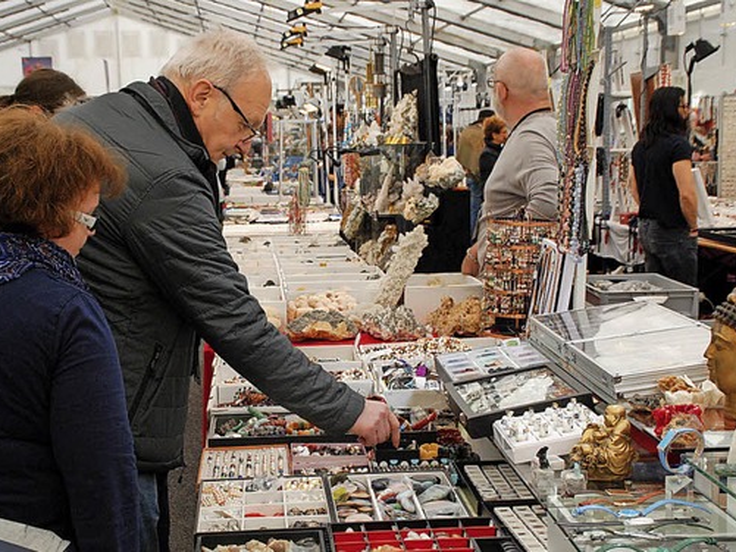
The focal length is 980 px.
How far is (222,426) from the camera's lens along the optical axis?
3270 mm

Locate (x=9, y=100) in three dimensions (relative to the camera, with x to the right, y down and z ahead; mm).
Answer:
(-1117, -547, 3060)

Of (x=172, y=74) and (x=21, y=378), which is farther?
(x=172, y=74)

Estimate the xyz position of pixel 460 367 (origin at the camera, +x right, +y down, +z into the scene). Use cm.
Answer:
(27, 27, 286)

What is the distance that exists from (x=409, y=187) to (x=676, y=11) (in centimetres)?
328

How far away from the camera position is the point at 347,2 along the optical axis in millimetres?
7246

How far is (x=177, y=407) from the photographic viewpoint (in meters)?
2.16

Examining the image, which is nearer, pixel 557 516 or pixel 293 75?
pixel 557 516

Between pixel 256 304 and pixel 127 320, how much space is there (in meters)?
0.28

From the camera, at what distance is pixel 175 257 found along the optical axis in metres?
2.02

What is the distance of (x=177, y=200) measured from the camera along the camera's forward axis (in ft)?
6.73

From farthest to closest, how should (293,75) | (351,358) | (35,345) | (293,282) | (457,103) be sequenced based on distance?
(293,75) > (457,103) > (293,282) > (351,358) > (35,345)

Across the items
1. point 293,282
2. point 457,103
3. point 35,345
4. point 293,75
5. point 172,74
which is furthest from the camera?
point 293,75

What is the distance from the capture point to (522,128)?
3.91m

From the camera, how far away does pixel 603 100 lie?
7234 mm

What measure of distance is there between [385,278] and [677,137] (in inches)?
84.3

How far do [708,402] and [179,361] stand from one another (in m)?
1.14

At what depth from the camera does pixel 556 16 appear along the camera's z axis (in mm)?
13772

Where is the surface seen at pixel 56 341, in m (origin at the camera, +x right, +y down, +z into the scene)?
(-0.47, 0.10, 1.47)

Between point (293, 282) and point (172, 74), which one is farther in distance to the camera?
point (293, 282)

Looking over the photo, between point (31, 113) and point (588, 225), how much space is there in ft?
6.07

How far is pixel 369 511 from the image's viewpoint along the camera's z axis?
8.41 feet

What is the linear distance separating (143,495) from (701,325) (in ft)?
4.89
